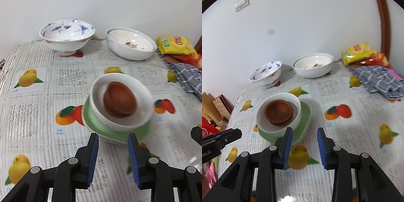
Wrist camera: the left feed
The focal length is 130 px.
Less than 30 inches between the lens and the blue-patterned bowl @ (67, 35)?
Yes.
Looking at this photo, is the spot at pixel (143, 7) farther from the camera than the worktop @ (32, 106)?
Yes.
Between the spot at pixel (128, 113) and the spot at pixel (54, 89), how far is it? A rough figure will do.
19 centimetres.
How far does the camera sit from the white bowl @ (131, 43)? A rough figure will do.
49 centimetres.
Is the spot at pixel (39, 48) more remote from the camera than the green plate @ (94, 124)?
Yes.
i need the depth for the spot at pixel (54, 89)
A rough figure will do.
30 centimetres.
